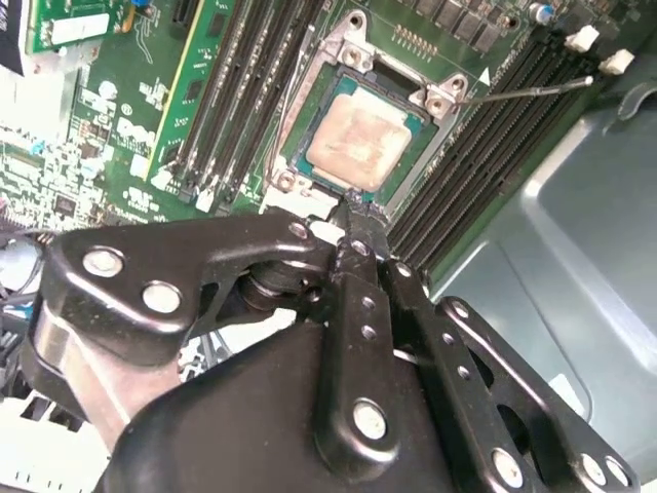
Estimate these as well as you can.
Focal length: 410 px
The surface at (513, 193) closer than the surface at (203, 275)?

No

How far does the surface at (113, 273) lie from the point of view of this shot? Answer in a sentence.

The z-distance from the camera to the surface at (113, 273) is 68 mm.

distance from camera to the surface at (541, 445)? Answer in a sentence.

The surface at (541, 445) appears at a camera distance of 88 mm.

How much distance separates the camera from the surface at (34, 125)? Answer in a sentence.

As far as I can tell, the surface at (34, 125) is 198 mm from the camera.

From where the camera sits, does the surface at (406, 432) lie nearer than the surface at (262, 144)?

Yes

If you stretched a string from the surface at (113, 273) straight to the surface at (513, 193), how long would it be? Answer in a sentence.

The vector from the surface at (113, 273) to the surface at (513, 193) has a length of 212 mm.

